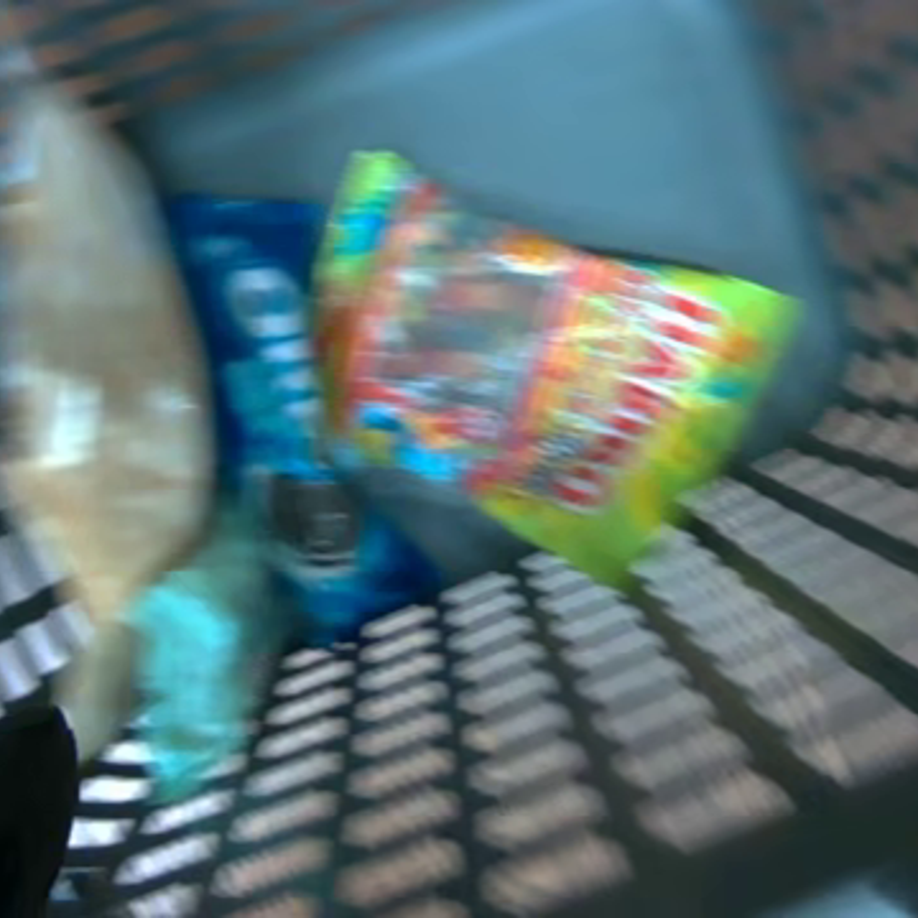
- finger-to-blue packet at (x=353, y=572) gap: 25.2 cm
